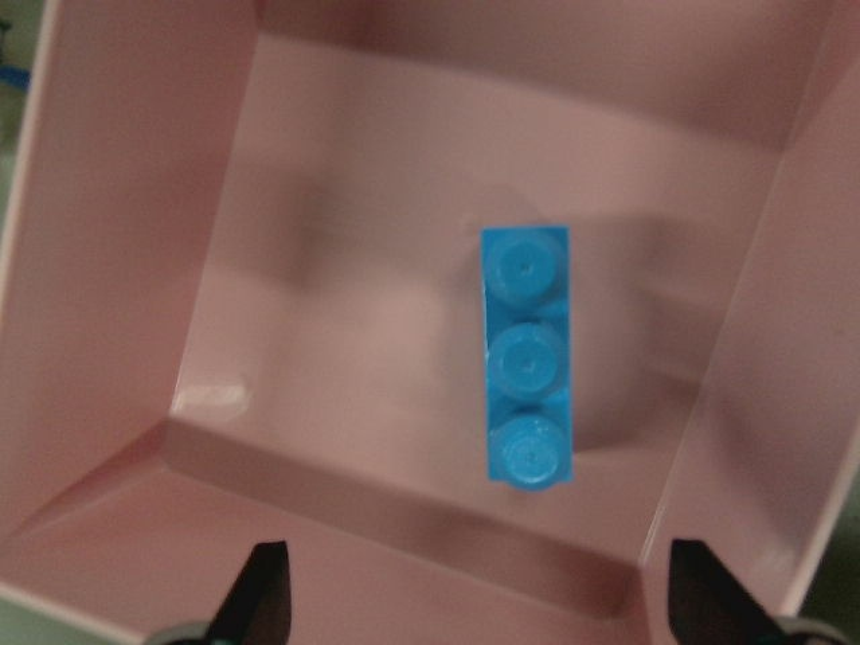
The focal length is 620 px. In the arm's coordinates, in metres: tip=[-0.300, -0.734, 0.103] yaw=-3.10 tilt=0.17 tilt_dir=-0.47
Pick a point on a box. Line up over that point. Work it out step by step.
Box: at (258, 188)
Spot straight below the gripper: (494, 485)
Error right in the picture ≈ -0.104 m
Error up in the picture ≈ 0.116 m
Picture right, in the arm's axes = (cos(yaw), sin(yaw)) = (cos(-3.10), sin(-3.10)) = (-0.999, -0.042)
Picture up, in the arm's axes = (-sin(yaw), cos(yaw)) = (0.042, -0.999)
Move = error right · picture right + error up · picture up = -0.104 · (-0.999, -0.042) + 0.116 · (0.042, -0.999) = (0.109, -0.112) m
Goal = tip + move = (-0.300, -0.734) + (0.109, -0.112) = (-0.191, -0.846) m
Distance to move = √(0.109² + (-0.112)²) = 0.156 m
Lined up already (within 0.02 m)? 0.156 ≥ 0.02, so no
